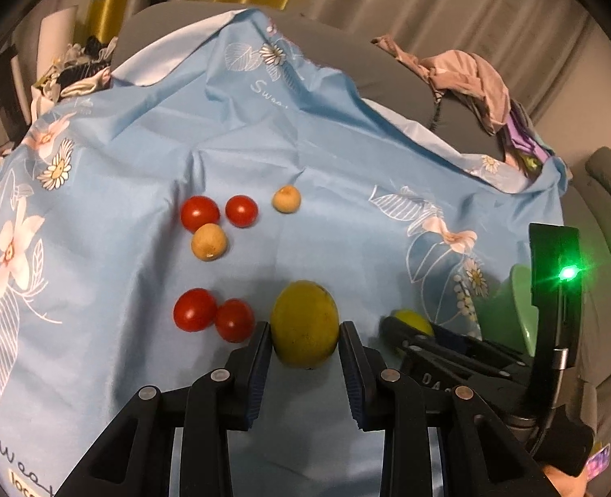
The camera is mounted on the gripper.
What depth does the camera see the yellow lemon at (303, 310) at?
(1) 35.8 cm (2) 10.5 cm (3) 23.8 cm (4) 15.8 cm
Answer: (2)
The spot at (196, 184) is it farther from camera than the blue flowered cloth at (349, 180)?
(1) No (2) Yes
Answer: (1)
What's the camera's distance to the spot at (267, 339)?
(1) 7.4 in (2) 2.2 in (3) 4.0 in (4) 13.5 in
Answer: (3)
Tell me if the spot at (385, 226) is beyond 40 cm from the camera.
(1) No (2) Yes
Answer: (1)
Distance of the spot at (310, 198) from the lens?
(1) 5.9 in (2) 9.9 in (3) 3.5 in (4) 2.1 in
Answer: (2)
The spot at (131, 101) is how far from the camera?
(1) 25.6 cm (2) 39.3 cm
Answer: (1)
